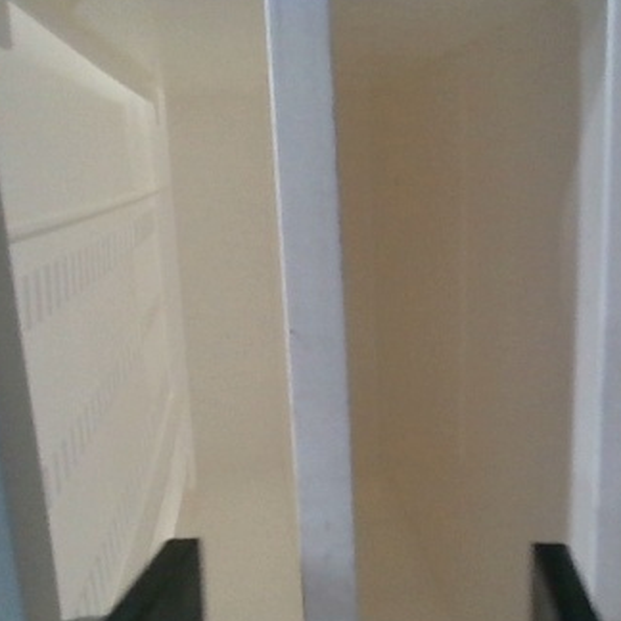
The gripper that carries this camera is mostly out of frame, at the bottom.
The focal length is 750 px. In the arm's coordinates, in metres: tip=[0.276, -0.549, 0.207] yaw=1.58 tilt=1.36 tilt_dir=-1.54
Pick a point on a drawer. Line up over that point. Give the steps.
Drawer: at (309, 330)
Spot straight below the gripper: (618, 565)
Error right in the picture ≈ 0.015 m, after correcting for the viewing angle (in raw pixels, the point is left of the landing spot)
Error up in the picture ≈ 0.062 m
Picture right, in the arm's axes = (cos(yaw), sin(yaw)) = (cos(1.58), sin(1.58)) = (-0.009, 1.000)
Picture up, in the arm's axes = (-sin(yaw), cos(yaw)) = (-1.000, -0.009)
Move = error right × picture right + error up × picture up = 0.015 × (-0.009, 1.000) + 0.062 × (-1.000, -0.009) = (-0.062, 0.014) m
Goal = tip + move = (0.276, -0.549) + (-0.062, 0.014) = (0.214, -0.535) m
Length of the move = √((-0.062)² + 0.014²) = 0.064 m
Lined up already (within 0.02 m)? 0.064 ≥ 0.02, so no
